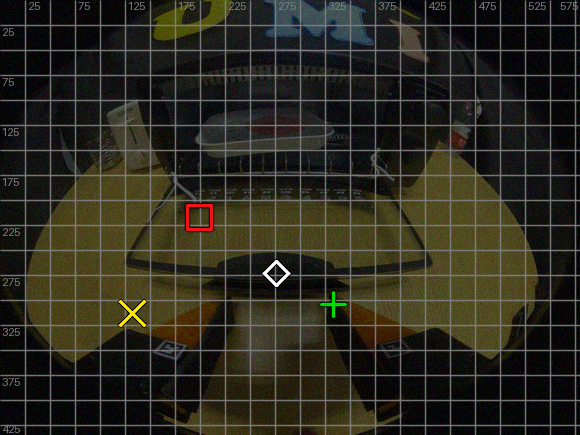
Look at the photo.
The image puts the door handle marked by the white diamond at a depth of 12.7 centimetres.
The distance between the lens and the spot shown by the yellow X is 12.7 centimetres.
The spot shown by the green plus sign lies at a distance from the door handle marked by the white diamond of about 5.0 centimetres.
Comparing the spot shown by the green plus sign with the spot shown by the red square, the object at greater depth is the spot shown by the red square.
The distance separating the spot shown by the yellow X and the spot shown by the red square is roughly 14.7 centimetres.
